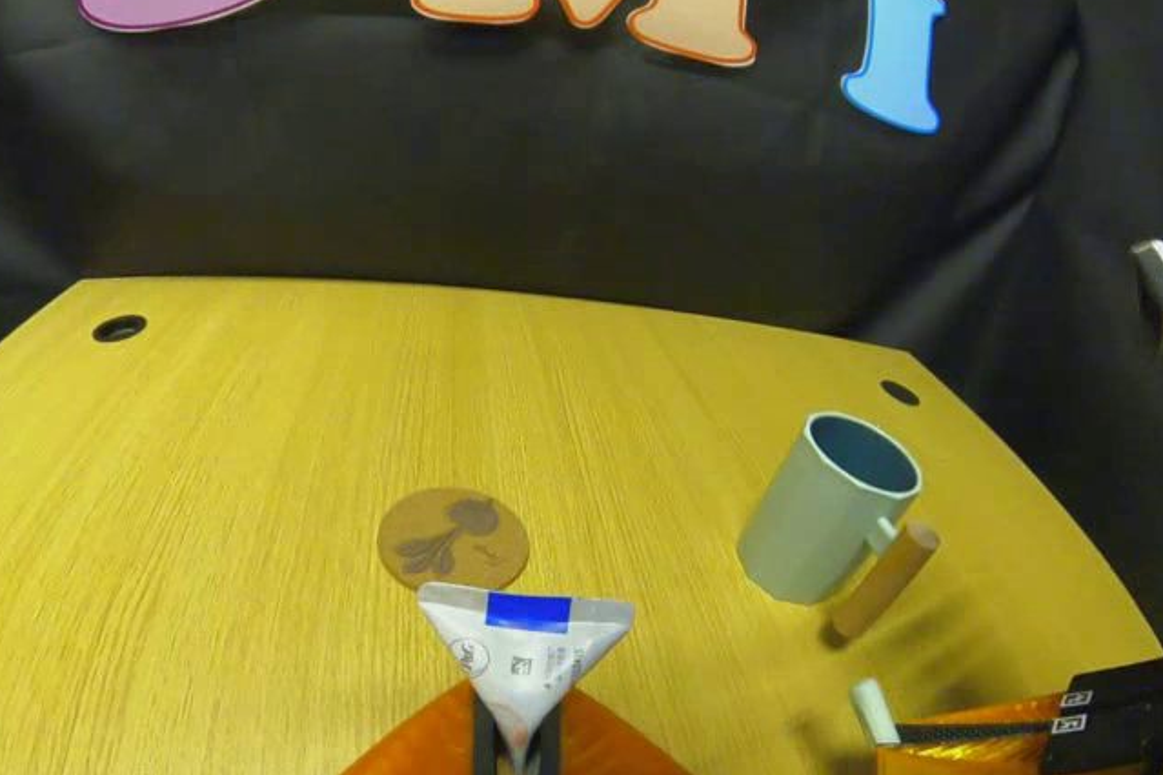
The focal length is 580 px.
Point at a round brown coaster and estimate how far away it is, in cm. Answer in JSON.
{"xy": [452, 537], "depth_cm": 30.3}
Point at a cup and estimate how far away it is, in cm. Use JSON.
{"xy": [829, 506], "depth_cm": 25.3}
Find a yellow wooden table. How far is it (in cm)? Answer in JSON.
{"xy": [90, 572], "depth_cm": 23.0}
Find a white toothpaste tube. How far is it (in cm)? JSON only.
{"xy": [528, 639], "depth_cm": 12.6}
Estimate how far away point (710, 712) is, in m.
0.234
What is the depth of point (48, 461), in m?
0.283
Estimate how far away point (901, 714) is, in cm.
23.3
